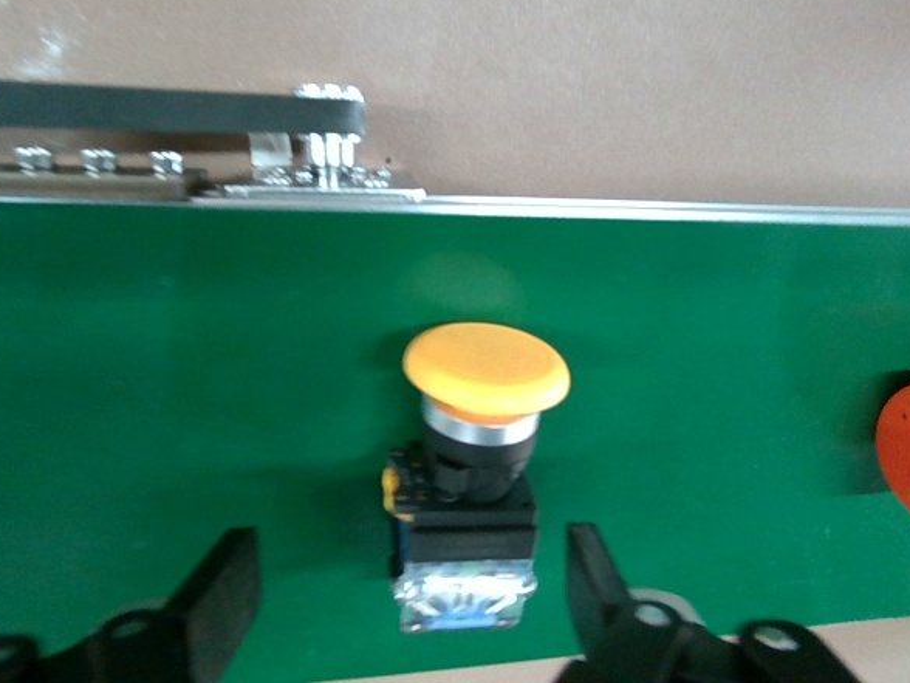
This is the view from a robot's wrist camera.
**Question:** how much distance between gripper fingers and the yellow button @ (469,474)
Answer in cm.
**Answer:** About 3.4 cm from the yellow button @ (469,474).

